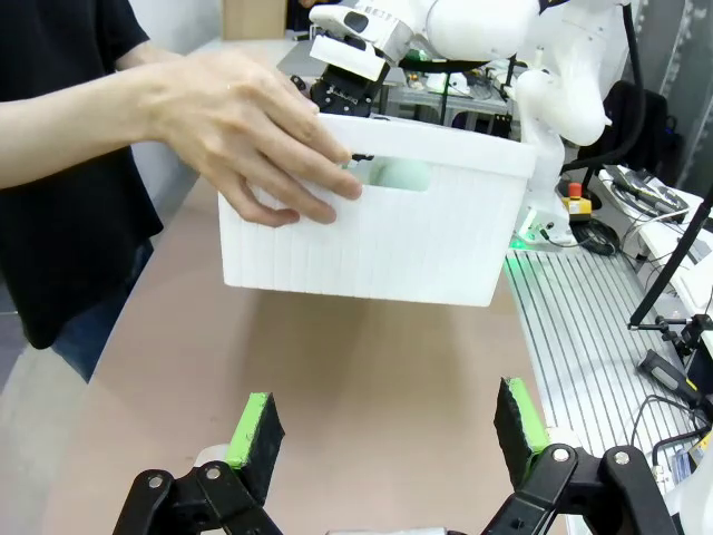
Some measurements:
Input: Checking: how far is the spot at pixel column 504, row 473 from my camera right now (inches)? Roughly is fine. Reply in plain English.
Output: From the lens, the spot at pixel column 504, row 473 is about 16 inches away.
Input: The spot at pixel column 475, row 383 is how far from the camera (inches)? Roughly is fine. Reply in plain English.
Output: Seen from the camera, the spot at pixel column 475, row 383 lies at a depth of 20 inches.
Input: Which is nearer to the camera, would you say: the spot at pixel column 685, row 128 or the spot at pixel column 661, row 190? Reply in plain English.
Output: Between the spot at pixel column 685, row 128 and the spot at pixel column 661, row 190, the one closer to the camera is the spot at pixel column 661, row 190.
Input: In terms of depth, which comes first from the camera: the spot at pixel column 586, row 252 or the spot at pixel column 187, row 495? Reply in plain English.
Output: Between the spot at pixel column 187, row 495 and the spot at pixel column 586, row 252, the nearer to the camera turns out to be the spot at pixel column 187, row 495.
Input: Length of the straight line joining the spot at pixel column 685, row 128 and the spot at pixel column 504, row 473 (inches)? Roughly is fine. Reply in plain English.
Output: The 3D distance between the spot at pixel column 685, row 128 and the spot at pixel column 504, row 473 comes to 143 inches.
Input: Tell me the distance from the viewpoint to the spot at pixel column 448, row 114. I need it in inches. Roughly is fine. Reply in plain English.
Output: From where the picture was taken, the spot at pixel column 448, row 114 is about 77 inches away.
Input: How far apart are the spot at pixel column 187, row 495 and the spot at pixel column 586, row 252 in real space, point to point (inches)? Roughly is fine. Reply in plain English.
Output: Measured in 3D, the distance from the spot at pixel column 187, row 495 to the spot at pixel column 586, row 252 is 44 inches.
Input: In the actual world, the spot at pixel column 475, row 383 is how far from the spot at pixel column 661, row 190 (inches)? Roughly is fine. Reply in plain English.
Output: From the spot at pixel column 475, row 383 to the spot at pixel column 661, row 190 it is 44 inches.
